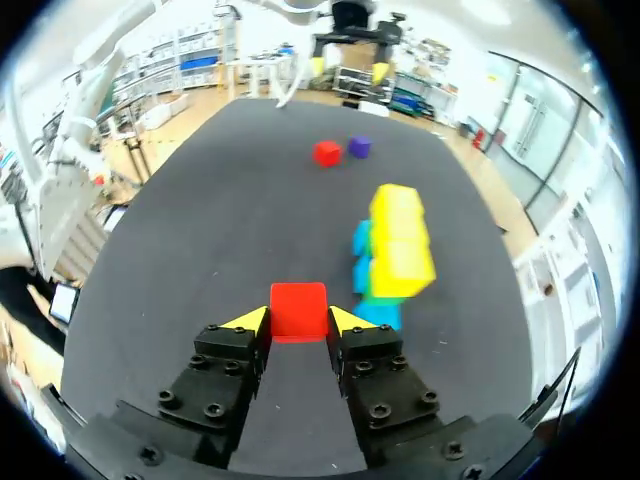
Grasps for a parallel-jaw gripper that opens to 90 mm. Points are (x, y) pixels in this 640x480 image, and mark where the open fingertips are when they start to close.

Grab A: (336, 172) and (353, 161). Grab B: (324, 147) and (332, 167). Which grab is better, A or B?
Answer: B

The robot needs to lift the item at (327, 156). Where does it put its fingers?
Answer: [[308, 153], [346, 160]]

